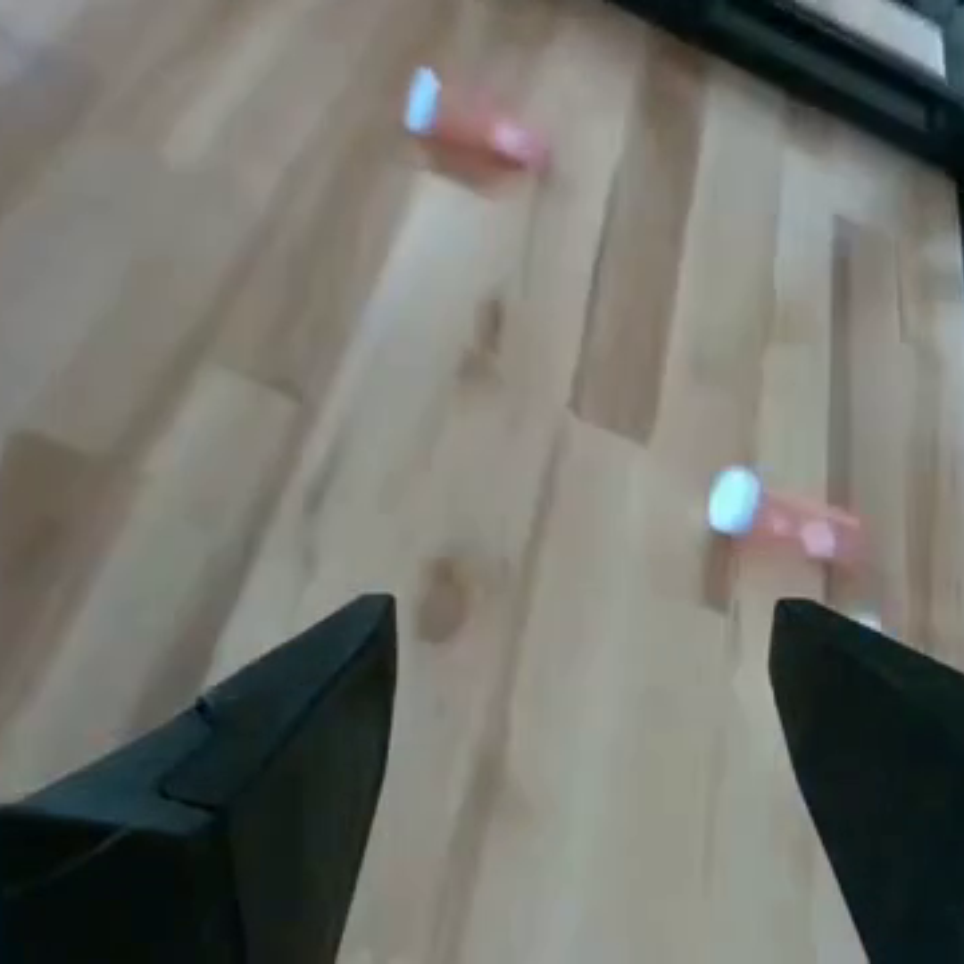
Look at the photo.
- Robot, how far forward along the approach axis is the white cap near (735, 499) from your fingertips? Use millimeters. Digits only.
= 239
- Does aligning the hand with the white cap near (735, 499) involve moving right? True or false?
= true
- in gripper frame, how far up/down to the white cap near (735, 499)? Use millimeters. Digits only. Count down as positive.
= 70
